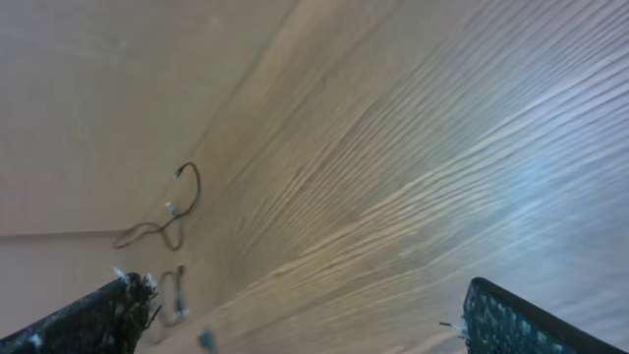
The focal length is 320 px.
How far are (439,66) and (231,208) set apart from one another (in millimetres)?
474

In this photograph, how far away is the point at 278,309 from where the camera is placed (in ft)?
1.78

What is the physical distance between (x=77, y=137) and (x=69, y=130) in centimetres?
2.4

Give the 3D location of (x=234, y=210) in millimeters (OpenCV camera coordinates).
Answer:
(-158, 72, 653)

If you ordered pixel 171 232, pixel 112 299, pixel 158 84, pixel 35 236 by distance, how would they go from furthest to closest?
pixel 35 236, pixel 171 232, pixel 158 84, pixel 112 299

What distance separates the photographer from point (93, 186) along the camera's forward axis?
0.79 m

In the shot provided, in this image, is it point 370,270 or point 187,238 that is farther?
point 187,238

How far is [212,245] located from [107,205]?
396mm

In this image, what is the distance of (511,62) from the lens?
31.5cm

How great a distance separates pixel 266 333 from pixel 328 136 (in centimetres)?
36.4

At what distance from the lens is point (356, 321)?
0.43 metres

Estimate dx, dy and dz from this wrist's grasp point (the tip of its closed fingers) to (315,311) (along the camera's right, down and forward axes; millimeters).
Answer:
(7, 171, 388)

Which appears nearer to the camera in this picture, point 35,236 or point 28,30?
point 28,30

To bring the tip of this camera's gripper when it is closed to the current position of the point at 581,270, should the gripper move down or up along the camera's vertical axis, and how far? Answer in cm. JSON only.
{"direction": "down", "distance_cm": 4.7}

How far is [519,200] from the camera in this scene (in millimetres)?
305

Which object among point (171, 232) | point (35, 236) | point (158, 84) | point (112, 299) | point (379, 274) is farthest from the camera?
point (35, 236)

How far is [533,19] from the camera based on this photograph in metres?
0.30

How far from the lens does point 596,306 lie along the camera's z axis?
0.864ft

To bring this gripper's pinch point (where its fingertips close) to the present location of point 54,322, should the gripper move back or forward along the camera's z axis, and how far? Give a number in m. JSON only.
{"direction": "back", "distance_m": 0.031}

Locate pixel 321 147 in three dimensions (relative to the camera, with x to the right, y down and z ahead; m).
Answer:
(0.016, -0.043, 0.492)

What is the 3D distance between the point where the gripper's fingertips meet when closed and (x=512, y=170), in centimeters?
29.5

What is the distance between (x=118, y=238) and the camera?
1.08 meters

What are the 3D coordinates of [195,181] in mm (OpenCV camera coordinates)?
(-287, 14, 784)

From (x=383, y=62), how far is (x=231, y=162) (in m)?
0.38

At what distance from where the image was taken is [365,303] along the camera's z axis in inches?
16.60

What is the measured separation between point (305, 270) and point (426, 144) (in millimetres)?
269

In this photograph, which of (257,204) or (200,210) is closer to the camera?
(257,204)
